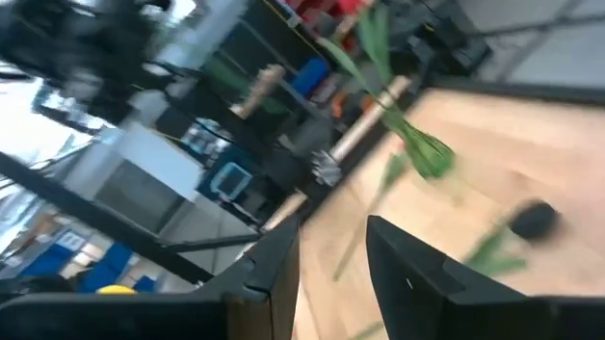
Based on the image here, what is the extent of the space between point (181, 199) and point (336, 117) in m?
3.558

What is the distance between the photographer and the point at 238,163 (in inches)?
109.47

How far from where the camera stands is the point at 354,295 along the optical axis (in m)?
0.494

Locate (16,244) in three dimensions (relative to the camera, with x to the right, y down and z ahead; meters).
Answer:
(-2.877, 0.748, 3.128)

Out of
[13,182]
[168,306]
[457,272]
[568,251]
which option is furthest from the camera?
[13,182]

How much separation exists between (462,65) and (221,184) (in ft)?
7.832

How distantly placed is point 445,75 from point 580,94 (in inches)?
12.61

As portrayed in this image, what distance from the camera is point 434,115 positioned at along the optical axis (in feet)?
2.103

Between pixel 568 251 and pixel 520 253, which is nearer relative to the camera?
pixel 568 251

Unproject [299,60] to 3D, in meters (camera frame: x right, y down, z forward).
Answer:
(-0.049, -1.614, 4.593)

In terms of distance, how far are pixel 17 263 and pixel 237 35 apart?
3.619 meters

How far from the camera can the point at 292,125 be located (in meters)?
3.642

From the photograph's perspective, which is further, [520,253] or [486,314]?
[520,253]

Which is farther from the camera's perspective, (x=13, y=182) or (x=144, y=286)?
(x=144, y=286)

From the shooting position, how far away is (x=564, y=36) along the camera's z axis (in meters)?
1.800

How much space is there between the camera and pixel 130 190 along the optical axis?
4.672m

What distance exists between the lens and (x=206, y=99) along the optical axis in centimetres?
65.9

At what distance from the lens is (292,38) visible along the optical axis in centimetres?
448.4

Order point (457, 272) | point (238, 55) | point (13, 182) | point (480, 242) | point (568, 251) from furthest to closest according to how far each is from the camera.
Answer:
1. point (238, 55)
2. point (13, 182)
3. point (480, 242)
4. point (568, 251)
5. point (457, 272)

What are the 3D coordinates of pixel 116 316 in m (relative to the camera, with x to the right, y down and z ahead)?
(-0.021, 0.016, 0.035)

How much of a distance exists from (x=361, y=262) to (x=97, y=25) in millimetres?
477

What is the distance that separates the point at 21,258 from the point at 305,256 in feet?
12.127

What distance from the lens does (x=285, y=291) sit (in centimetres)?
7.5
